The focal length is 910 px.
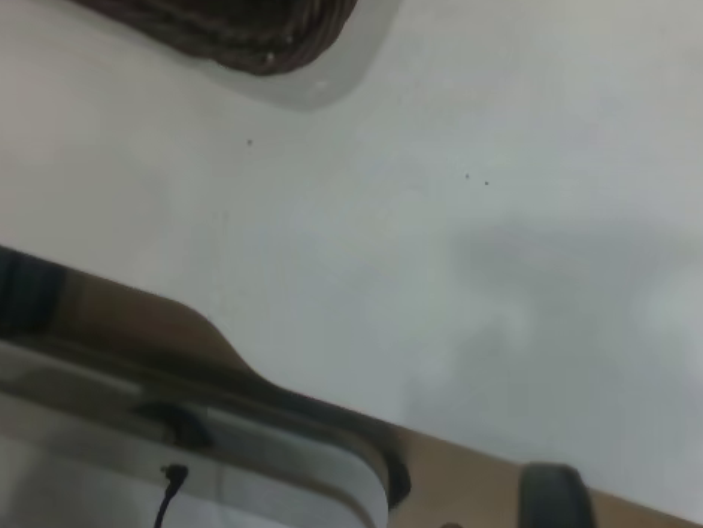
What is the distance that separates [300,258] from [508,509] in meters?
0.911

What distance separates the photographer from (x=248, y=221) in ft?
1.469

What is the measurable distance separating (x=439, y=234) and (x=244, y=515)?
16.49 inches

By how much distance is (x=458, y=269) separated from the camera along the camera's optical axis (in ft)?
1.443

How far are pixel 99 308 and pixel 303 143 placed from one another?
0.894m

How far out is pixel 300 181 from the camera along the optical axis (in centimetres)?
44.5

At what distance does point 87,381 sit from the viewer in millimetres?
870

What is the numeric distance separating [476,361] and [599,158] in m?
0.114

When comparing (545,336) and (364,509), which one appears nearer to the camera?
(545,336)

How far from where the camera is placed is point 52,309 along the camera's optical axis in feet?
4.263

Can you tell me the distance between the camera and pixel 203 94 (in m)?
0.447

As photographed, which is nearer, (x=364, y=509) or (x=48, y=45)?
(x=48, y=45)

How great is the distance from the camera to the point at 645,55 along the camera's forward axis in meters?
0.428

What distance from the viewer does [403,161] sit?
0.440 m

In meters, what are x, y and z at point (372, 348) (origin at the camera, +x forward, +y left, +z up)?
(0.445, -0.010, -0.042)

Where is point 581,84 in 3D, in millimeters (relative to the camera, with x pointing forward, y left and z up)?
(431, -109, 85)

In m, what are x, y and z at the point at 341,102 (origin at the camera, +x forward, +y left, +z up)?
(0.441, 0.005, 0.078)

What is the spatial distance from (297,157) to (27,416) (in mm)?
465

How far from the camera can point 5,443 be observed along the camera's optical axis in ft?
2.554

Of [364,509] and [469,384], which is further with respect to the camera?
[364,509]

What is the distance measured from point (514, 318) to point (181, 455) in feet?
1.423
